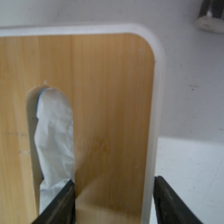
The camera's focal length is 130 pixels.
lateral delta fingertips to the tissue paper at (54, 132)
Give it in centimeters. Left: 3.8 cm
